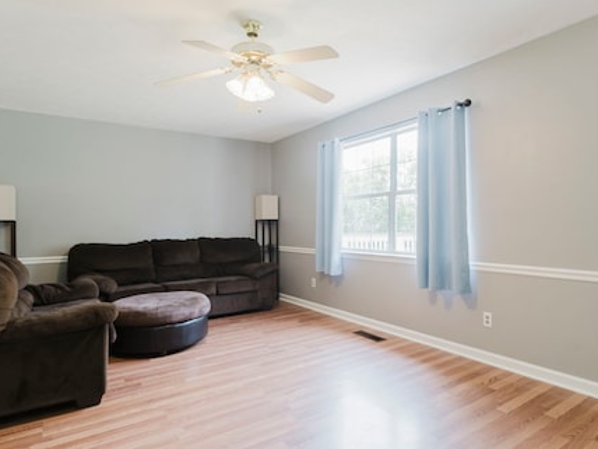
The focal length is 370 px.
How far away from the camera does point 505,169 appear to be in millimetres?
2789

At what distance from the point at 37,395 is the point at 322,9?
2.81 meters

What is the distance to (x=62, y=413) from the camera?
7.52 feet

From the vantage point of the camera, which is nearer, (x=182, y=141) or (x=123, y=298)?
(x=123, y=298)

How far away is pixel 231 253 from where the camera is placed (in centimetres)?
516

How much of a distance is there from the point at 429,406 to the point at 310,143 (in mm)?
3609

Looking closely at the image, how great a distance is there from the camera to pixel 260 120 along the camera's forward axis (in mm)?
4674

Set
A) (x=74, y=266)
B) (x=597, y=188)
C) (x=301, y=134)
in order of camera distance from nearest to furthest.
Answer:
1. (x=597, y=188)
2. (x=74, y=266)
3. (x=301, y=134)

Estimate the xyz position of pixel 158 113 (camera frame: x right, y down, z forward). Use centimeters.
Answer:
(-162, -128, 442)

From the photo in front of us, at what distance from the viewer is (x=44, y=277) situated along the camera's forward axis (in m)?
4.43

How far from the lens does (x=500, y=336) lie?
2814mm

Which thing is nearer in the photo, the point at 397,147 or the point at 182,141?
the point at 397,147

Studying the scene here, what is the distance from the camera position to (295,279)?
5303mm

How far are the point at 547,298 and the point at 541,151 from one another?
3.42 ft

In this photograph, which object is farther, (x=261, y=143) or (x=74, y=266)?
(x=261, y=143)

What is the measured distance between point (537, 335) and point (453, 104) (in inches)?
75.1

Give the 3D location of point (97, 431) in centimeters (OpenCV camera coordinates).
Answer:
(-110, 113, 208)

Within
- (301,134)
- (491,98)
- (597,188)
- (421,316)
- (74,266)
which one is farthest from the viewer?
(301,134)

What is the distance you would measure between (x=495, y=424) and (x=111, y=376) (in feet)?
8.59

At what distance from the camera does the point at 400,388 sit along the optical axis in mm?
2514

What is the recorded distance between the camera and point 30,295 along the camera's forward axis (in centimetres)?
313

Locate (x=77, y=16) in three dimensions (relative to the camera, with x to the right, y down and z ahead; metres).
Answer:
(-1.37, -1.29, 2.39)

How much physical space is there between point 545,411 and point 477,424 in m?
0.49
